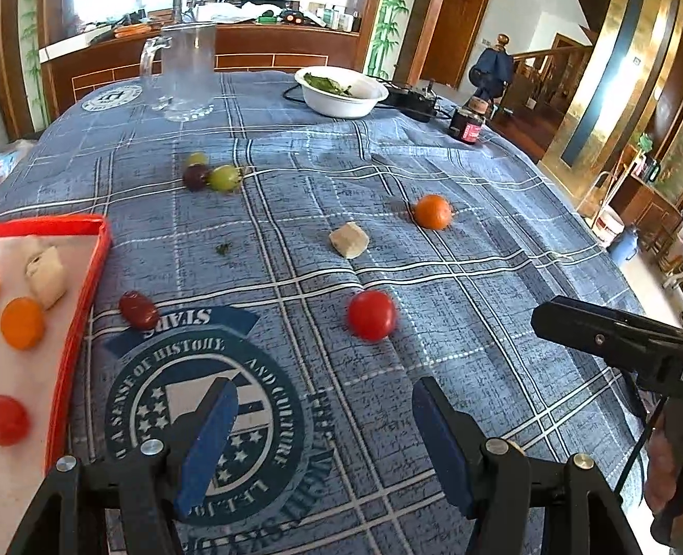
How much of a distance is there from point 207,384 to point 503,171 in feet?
1.711

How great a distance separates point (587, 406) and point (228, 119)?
54.5cm

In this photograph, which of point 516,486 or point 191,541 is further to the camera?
point 191,541

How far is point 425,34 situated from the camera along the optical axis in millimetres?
990

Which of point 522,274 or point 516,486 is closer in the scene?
point 516,486

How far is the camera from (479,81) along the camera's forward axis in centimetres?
267.1

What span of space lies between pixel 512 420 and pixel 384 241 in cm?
18.2

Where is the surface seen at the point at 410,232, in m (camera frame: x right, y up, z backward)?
(0.066, 0.043, -0.302)

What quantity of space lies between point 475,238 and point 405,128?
0.853 feet

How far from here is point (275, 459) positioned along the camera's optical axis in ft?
0.488

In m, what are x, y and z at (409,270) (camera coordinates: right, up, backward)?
(0.057, 0.006, -0.266)

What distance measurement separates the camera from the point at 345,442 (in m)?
0.163

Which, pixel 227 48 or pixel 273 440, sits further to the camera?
pixel 227 48

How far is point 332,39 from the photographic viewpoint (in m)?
0.932

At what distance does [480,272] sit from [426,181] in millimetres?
144

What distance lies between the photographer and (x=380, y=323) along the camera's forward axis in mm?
199

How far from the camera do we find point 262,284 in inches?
8.86

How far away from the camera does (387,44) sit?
110.9cm

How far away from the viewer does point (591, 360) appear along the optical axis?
23.4 centimetres

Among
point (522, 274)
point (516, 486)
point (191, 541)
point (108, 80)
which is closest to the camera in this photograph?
point (516, 486)

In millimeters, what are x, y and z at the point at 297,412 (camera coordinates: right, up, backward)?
(-25, -77, -170)

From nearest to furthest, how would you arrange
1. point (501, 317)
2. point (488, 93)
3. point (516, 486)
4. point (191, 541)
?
1. point (516, 486)
2. point (191, 541)
3. point (501, 317)
4. point (488, 93)
